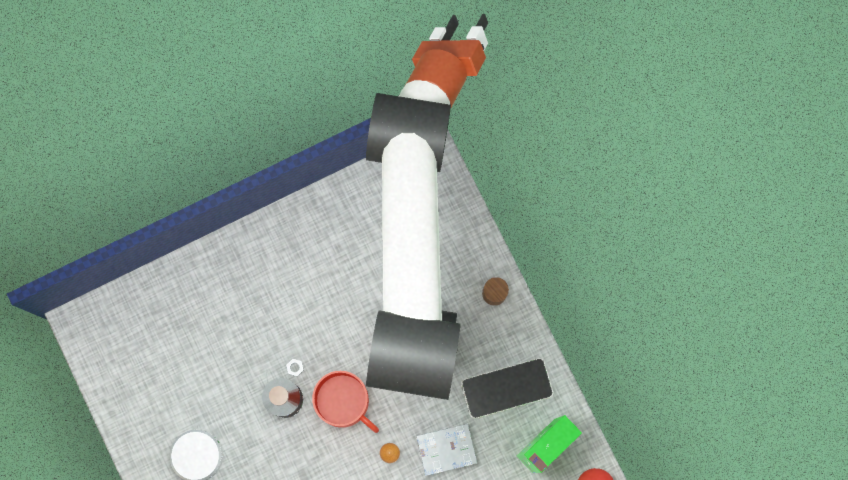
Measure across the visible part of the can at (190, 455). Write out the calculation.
True size: about 8.5 cm
Edges: (170, 455), (222, 455)
Size in pixels = 222 - 170 = 52 px
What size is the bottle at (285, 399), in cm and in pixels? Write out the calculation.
True size: about 6.9 cm
Edges: (264, 388), (301, 407)
Size in pixels = sqrt((301 - 264)^2 + (407 - 388)^2) = 42 px
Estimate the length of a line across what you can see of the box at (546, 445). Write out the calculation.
True size: about 9.8 cm
Edges: (526, 466), (571, 422)
Size in pixels = sqrt((571 - 526)^2 + (466 - 422)^2) = 63 px
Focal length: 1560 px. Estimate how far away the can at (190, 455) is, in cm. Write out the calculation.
Distance from the camera = focal length * true size / size in pixels = 1560 * 8.5 / 52 = 255.0 cm
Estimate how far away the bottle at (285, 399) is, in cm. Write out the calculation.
Distance from the camera = focal length * true size / size in pixels = 1560 * 6.9 / 42 = 256.3 cm
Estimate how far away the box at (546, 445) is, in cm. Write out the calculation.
Distance from the camera = focal length * true size / size in pixels = 1560 * 9.8 / 63 = 242.7 cm
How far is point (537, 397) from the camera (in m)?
2.60
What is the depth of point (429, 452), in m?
2.57
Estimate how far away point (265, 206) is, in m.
2.65
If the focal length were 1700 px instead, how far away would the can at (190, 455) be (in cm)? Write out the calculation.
Distance from the camera = focal length * true size / size in pixels = 1700 * 8.5 / 52 = 277.9 cm
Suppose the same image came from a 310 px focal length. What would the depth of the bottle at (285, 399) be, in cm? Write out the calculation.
Distance from the camera = focal length * true size / size in pixels = 310 * 6.9 / 42 = 50.9 cm
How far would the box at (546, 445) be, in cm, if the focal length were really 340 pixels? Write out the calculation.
Distance from the camera = focal length * true size / size in pixels = 340 * 9.8 / 63 = 52.9 cm
